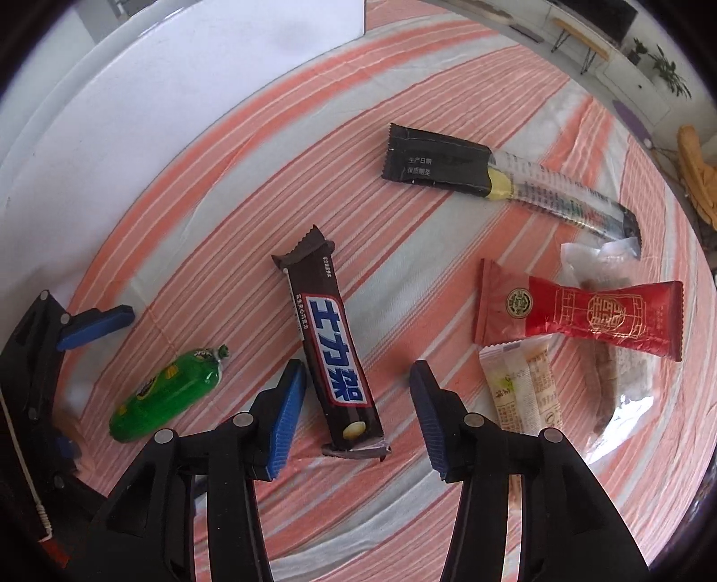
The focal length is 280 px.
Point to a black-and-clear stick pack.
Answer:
(493, 176)

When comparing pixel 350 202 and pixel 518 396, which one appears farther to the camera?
pixel 350 202

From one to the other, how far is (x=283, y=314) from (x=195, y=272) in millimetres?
59

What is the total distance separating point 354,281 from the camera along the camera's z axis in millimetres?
133

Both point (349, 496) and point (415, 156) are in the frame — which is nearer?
point (349, 496)

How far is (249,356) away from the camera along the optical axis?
12.6cm

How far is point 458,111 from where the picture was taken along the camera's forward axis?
158 millimetres

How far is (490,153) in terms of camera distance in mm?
133

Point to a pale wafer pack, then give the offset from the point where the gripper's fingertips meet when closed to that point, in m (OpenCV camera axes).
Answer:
(524, 389), offset (0.084, 0.010, -0.016)

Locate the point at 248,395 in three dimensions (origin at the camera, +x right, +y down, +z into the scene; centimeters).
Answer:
(-5.2, 4.9, 12.2)

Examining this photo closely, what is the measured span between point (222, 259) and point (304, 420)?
0.305 ft

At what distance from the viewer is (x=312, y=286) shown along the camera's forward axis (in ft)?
0.387

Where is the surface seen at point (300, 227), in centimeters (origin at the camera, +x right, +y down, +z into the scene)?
(-2.8, -3.5, 13.9)

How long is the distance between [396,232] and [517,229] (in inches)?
2.91

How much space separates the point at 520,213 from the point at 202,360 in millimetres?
191

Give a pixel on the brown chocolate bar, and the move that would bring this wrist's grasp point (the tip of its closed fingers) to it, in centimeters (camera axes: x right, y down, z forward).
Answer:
(329, 349), offset (-1.1, -1.5, -1.9)

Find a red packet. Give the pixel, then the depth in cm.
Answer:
[578, 318], 10.2 cm

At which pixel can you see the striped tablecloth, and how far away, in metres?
(418, 515), 0.107 metres

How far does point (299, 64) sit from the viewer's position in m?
0.172

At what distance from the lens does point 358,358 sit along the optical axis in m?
0.114

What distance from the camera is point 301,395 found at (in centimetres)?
11.3
